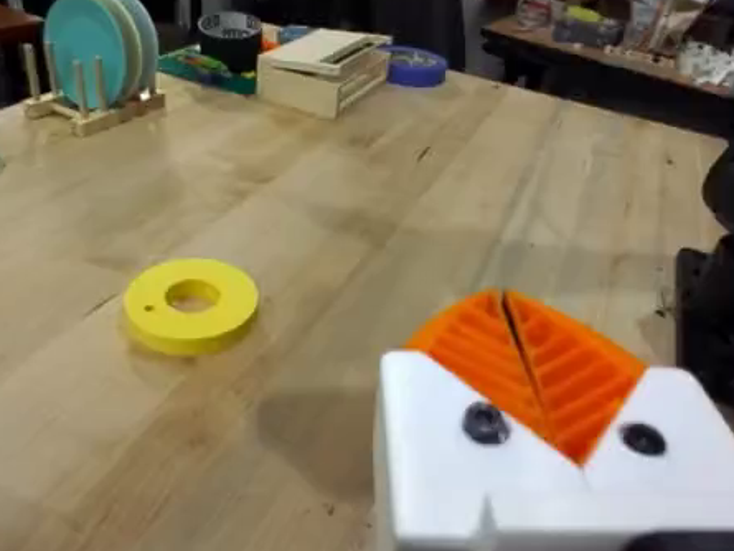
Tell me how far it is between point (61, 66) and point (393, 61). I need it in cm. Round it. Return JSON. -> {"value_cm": 44}
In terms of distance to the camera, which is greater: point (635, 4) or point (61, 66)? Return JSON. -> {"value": "point (635, 4)"}
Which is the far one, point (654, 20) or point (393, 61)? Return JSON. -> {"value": "point (654, 20)"}
